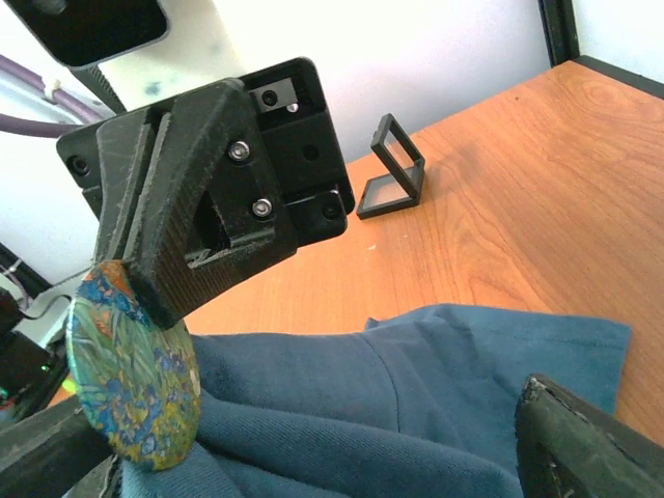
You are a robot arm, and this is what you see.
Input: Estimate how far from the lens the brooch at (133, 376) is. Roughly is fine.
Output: 3 inches
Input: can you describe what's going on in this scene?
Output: a black gripper is up close to a round, painted-looking piece with a colorful floral pattern. below it a crumpled blue cloth lies on a wooden table, with a small black frame-like thing further back. there's a pale wall behind and some purple cable off to the upper left.
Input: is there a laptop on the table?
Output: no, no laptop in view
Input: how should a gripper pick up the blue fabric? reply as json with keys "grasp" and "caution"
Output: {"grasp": "pinch a raised fold or a loose edge and lift slowly", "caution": "it's soft and will droop, so keep it from snagging on anything nearby"}
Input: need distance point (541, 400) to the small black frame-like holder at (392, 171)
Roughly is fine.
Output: 13 inches
